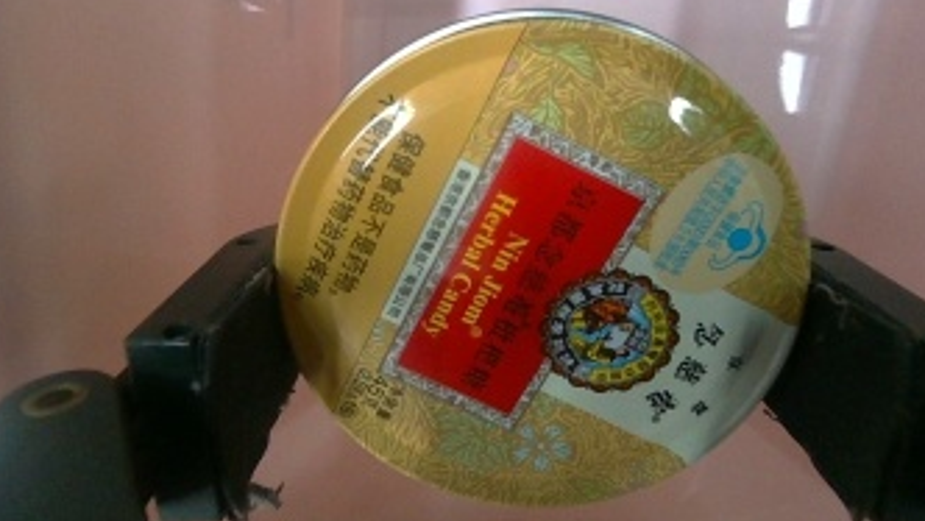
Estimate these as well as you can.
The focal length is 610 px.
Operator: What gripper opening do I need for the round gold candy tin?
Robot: About 2.6 in, judging by the image.
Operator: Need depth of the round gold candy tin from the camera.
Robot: Approximately 3.0 in.
